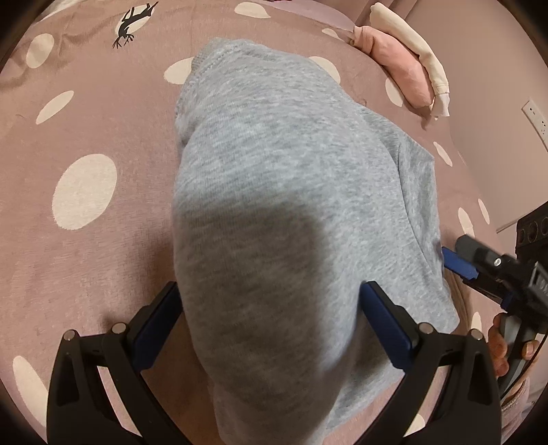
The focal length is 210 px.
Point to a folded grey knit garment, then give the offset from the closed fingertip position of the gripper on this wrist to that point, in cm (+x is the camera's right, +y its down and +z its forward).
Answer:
[291, 212], offset (0.6, -3.8, -6.2)

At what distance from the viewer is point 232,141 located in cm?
7.0

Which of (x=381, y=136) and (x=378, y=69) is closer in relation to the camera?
(x=381, y=136)

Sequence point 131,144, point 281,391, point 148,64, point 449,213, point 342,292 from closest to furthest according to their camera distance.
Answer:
point 281,391
point 342,292
point 131,144
point 148,64
point 449,213

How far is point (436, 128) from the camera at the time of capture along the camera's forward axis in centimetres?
38.0

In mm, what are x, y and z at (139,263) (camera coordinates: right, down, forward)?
(-78, 23, 101)

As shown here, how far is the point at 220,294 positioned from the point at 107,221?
100mm

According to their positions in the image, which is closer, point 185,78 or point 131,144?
point 131,144

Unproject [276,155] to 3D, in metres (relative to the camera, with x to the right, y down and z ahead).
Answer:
(0.001, -0.024, 0.071)

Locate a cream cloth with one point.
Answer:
(426,52)

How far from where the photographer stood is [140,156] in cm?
12.5

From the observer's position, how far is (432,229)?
0.14 metres

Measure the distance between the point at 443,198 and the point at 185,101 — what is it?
0.35m

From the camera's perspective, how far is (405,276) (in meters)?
0.12

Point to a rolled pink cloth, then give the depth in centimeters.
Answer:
(394, 65), 27.3 centimeters

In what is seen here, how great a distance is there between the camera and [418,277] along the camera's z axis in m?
0.12

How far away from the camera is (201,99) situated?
8.2cm

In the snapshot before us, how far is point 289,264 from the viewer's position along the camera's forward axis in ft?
0.21

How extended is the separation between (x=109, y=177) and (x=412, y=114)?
0.51 meters

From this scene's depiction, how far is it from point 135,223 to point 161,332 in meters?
0.07
